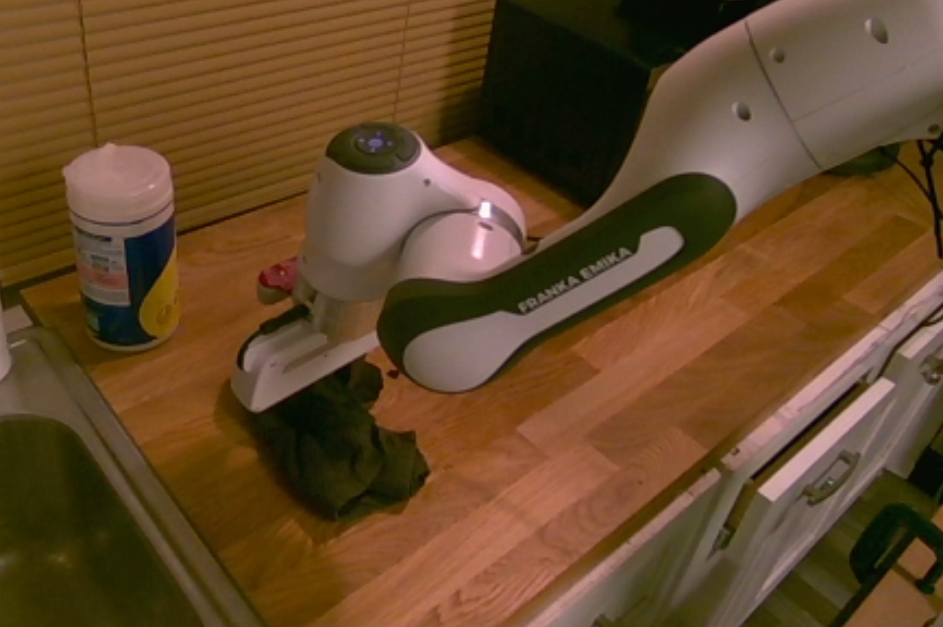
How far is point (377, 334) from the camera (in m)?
0.814
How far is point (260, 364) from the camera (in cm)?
72.0
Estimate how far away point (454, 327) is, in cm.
58.8
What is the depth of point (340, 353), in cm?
79.0
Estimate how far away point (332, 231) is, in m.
0.663
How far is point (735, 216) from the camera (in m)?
0.543
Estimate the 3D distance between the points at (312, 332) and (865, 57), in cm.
44.9
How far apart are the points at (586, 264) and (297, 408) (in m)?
0.367
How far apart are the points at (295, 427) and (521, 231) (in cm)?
31.9
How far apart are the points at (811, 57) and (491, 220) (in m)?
0.243
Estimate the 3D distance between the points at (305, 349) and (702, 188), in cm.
35.8
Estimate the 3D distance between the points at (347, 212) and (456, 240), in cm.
8.3
